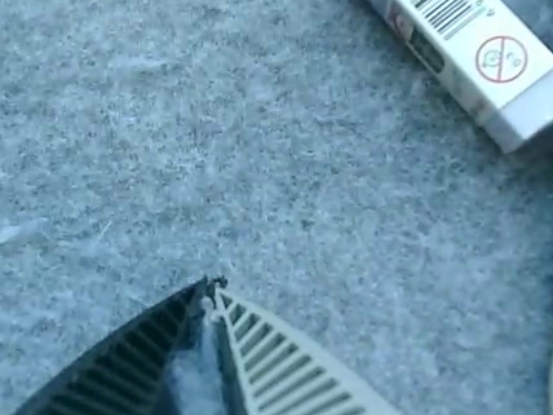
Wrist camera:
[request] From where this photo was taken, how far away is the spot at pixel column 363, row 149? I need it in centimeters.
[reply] 13.7 cm
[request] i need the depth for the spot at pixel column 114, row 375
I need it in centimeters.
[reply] 9.8 cm
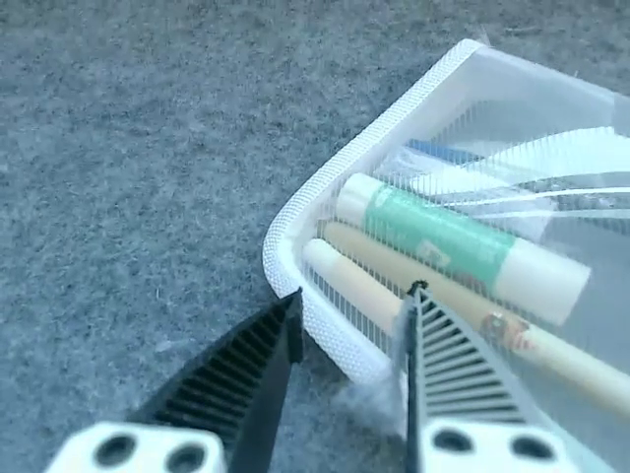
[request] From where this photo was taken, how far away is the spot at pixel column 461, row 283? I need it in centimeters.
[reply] 15.6 cm
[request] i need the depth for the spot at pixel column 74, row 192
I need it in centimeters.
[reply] 18.8 cm
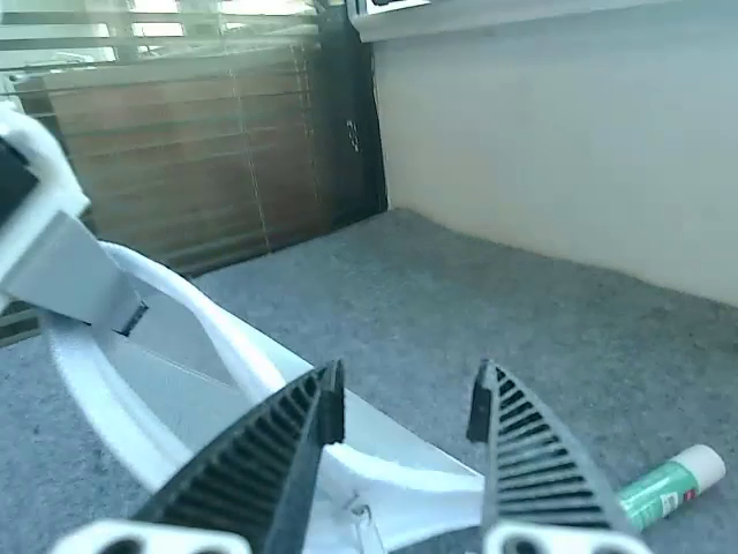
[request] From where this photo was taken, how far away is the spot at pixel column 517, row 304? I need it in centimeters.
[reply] 48.0 cm
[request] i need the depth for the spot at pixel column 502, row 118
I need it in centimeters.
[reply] 56.7 cm
